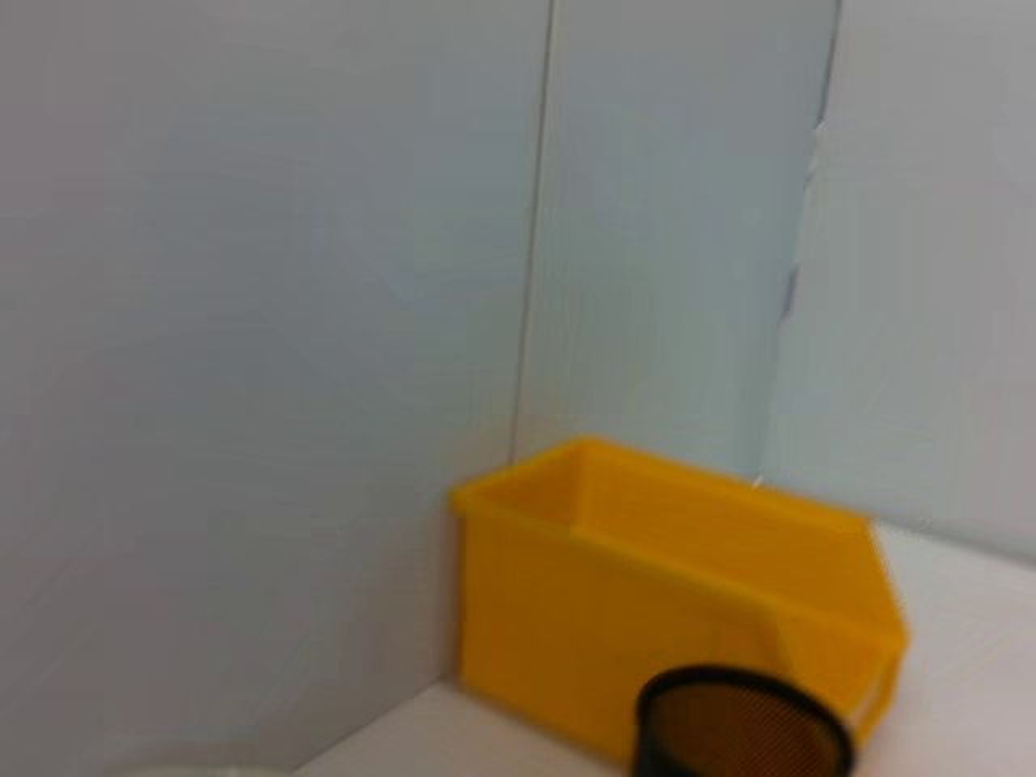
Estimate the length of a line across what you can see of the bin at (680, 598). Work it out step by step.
Actual span ≈ 24.2 cm
Opposite edges: (458, 559), (895, 684)
Span in pixels = √((895 - 458)² + (684 - 559)²) = 455 px
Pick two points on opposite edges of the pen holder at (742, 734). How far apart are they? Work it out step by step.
Actual span ≈ 8.2 cm
Opposite edges: (636, 721), (839, 721)
Span in pixels = 839 - 636 = 203 px
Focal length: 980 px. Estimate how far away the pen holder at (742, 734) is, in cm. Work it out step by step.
Distance from the camera = focal length · actual span / span in pixels = 980 · 8.2 / 203 = 39.6 cm
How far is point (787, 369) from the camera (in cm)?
90.6
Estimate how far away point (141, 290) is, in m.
0.356
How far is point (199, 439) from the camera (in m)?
0.393
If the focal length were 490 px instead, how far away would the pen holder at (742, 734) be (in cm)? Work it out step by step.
Distance from the camera = focal length · actual span / span in pixels = 490 · 8.2 / 203 = 19.8 cm
